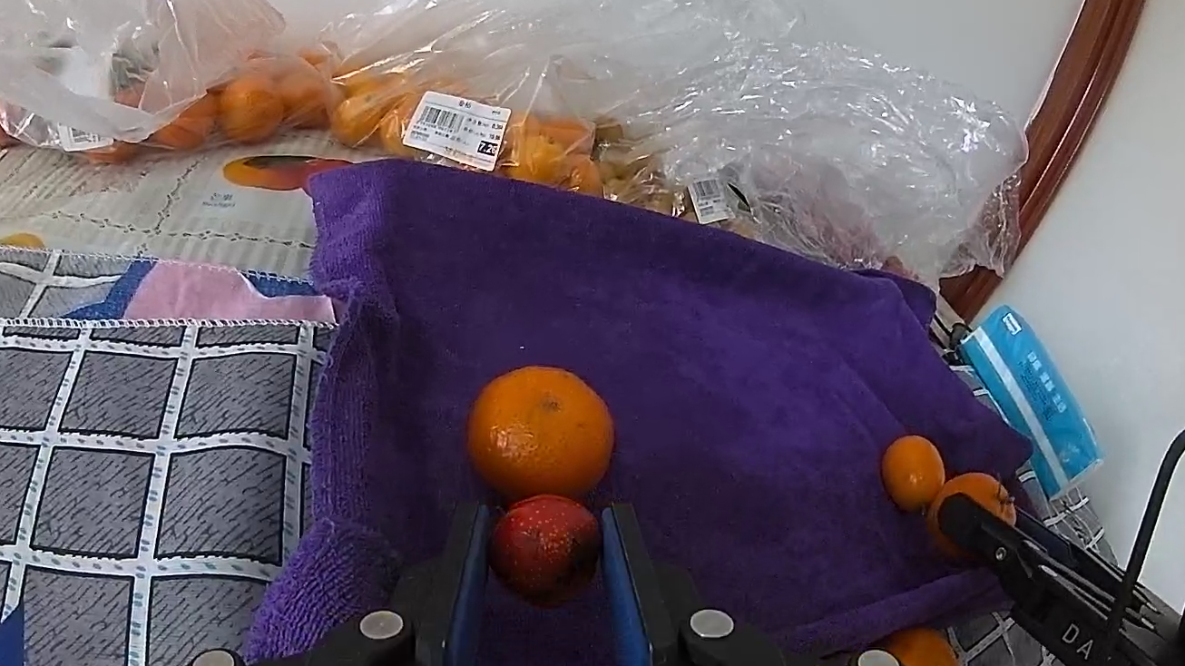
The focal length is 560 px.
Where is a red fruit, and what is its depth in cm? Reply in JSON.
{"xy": [546, 551], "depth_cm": 11.1}
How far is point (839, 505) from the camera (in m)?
0.207
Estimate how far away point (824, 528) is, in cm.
19.5
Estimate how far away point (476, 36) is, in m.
0.275
